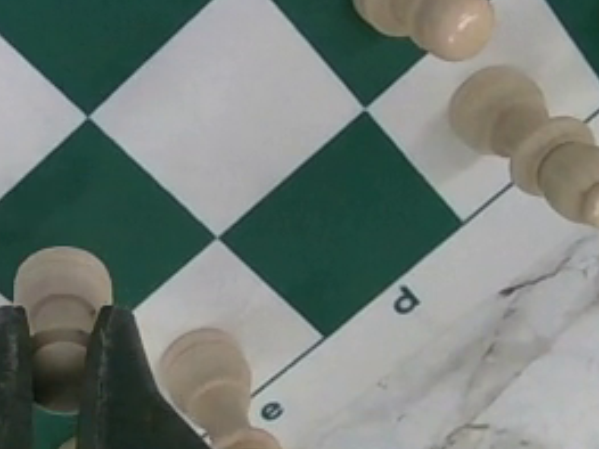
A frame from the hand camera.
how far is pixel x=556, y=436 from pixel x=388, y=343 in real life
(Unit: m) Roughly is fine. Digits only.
0.06

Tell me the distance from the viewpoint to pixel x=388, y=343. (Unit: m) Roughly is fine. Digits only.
0.22

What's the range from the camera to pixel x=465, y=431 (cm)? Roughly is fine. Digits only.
24

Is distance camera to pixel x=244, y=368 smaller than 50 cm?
Yes.

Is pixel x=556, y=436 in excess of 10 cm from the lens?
Yes.

